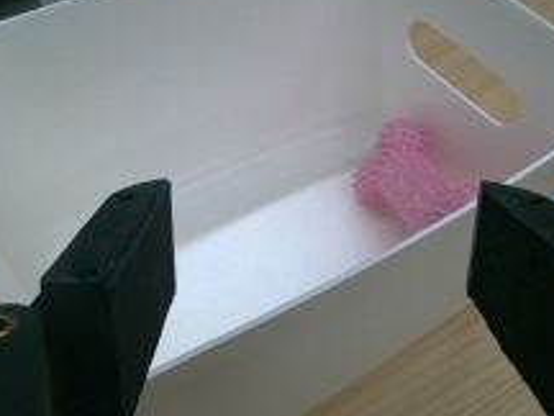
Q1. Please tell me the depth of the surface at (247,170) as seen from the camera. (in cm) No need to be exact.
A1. 37 centimeters.

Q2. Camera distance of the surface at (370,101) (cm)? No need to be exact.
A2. 37 centimeters.

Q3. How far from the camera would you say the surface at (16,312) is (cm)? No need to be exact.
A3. 7 centimeters.

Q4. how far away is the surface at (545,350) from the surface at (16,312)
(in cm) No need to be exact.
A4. 7 centimeters.

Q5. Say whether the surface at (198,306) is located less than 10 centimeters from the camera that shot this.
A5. No.

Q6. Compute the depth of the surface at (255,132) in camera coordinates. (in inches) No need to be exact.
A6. 15 inches.

